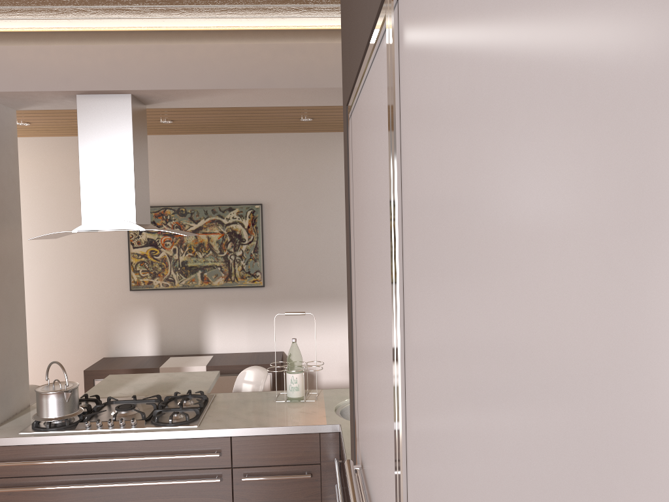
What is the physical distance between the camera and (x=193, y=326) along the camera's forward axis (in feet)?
18.3

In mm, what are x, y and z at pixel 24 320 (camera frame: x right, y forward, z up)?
(-1597, 2985, -358)

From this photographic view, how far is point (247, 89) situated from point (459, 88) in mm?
2397

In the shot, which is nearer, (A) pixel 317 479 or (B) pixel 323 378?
(A) pixel 317 479

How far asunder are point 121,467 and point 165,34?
6.40ft

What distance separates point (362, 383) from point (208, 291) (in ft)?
15.3

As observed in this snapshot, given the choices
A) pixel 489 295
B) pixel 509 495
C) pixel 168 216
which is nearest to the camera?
pixel 509 495

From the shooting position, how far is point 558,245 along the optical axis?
0.23 meters

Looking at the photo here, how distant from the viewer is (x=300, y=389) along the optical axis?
2.96 meters

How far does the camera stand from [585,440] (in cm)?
21

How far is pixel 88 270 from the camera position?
5.50m

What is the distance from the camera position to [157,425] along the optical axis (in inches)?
104

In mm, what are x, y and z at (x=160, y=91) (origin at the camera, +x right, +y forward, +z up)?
(-788, 2622, 723)

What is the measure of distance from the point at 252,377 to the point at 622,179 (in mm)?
3948

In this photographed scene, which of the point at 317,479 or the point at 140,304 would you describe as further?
the point at 140,304

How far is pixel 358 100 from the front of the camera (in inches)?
40.3

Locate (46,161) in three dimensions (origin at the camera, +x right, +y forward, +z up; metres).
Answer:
(-2.71, 5.44, 0.84)

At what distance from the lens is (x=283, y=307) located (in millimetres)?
5608

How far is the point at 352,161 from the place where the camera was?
1.18 meters

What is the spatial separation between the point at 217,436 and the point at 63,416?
0.72m

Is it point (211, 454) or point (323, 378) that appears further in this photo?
point (323, 378)

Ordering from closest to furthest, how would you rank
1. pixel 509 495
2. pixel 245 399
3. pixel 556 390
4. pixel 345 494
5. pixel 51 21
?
pixel 556 390 < pixel 509 495 < pixel 345 494 < pixel 51 21 < pixel 245 399

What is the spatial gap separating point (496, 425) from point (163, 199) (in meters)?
5.51
